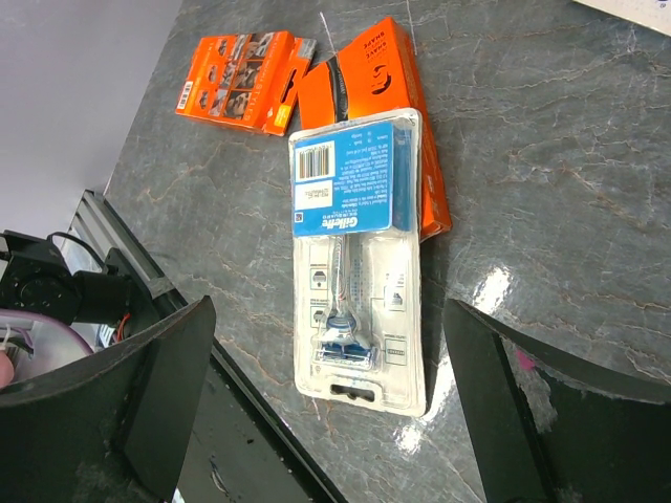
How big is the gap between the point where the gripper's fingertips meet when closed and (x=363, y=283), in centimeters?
13.1

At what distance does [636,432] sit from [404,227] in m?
0.203

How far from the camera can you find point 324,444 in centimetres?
30.0

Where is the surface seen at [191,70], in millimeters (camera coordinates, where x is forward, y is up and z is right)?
(502, 224, -176)

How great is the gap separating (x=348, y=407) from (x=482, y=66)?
25.6 centimetres

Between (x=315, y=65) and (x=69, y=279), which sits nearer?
(x=315, y=65)

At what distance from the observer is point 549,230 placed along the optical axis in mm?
233

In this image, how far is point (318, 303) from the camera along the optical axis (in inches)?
11.96

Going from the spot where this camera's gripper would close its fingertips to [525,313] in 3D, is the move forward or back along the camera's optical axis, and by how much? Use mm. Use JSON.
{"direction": "forward", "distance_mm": 83}

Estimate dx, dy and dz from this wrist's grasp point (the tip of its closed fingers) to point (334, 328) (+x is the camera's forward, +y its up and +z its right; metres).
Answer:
(0.127, -0.031, 0.003)

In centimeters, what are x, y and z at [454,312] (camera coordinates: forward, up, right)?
(13.8, -2.0, 4.1)

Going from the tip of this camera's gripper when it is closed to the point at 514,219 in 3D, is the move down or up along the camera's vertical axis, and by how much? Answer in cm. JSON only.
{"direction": "up", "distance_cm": 4.1}

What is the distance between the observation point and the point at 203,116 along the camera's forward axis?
1.512ft

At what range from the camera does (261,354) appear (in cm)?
36.1

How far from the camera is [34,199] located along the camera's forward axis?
69.0 cm

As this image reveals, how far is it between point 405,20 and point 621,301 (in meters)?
0.264

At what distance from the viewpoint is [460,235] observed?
26.6 centimetres

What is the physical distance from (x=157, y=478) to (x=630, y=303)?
0.219 m

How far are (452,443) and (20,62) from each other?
2.445ft

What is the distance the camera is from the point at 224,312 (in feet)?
1.329

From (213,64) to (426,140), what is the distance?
31.1 cm

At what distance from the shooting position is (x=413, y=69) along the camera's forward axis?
305 mm

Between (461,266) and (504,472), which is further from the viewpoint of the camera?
(461,266)

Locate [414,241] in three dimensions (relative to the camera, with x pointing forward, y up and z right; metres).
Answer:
(0.257, 0.007, 0.051)

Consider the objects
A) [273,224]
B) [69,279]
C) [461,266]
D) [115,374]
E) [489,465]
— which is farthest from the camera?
[69,279]

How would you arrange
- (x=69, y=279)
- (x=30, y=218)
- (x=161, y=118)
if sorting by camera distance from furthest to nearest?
(x=30, y=218) → (x=161, y=118) → (x=69, y=279)

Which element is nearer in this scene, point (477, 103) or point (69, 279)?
point (477, 103)
